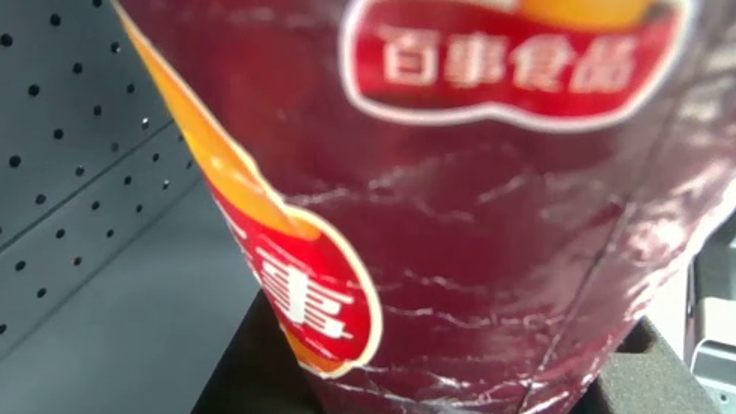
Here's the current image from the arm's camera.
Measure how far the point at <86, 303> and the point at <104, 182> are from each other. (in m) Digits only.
0.068
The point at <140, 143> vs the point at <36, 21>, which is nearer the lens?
point at <36, 21>
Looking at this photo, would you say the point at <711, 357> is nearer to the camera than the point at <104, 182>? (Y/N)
N
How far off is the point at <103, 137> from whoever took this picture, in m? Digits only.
0.269
